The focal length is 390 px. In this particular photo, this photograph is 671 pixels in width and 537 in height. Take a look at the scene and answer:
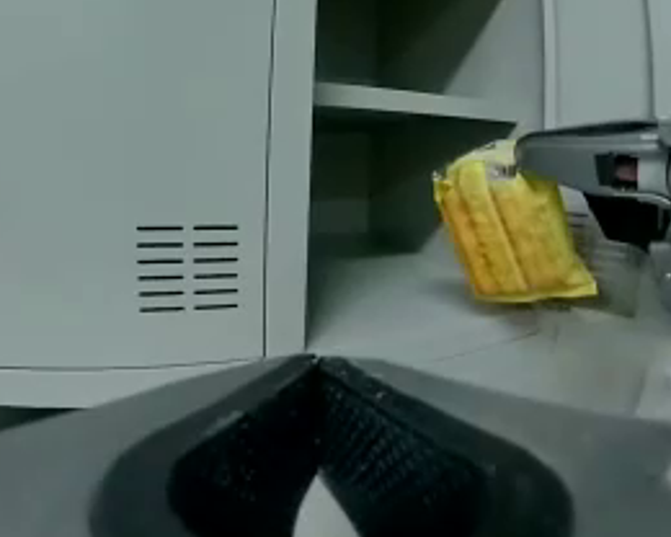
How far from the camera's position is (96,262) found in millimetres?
223

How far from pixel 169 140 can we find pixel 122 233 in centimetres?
6.6

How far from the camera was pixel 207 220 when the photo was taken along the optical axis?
0.795ft

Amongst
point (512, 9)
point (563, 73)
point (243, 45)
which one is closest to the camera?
point (243, 45)

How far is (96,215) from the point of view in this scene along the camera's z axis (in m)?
0.214

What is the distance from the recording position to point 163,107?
0.210 m

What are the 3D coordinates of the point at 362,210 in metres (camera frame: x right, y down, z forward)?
(0.052, -0.108, 0.730)

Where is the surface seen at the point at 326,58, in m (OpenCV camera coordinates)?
(-0.013, -0.364, 0.609)

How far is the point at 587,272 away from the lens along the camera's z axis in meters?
0.272

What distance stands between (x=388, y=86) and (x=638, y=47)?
1.398ft

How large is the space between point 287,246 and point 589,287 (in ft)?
0.742

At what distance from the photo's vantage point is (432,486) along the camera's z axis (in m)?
0.077

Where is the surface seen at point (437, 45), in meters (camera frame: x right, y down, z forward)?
(0.153, -0.314, 0.488)

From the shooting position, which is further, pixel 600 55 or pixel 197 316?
pixel 600 55

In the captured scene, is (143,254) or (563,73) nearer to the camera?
(143,254)

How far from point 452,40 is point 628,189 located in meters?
0.374

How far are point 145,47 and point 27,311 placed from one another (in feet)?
0.609

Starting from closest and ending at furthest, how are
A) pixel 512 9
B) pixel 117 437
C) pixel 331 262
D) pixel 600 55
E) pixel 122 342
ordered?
pixel 117 437
pixel 122 342
pixel 600 55
pixel 512 9
pixel 331 262

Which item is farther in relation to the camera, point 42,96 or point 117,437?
point 42,96

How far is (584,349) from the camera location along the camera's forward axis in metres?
0.447

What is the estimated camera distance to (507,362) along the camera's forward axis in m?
0.394

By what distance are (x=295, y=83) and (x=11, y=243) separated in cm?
21.2

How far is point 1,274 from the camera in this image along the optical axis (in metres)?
0.202
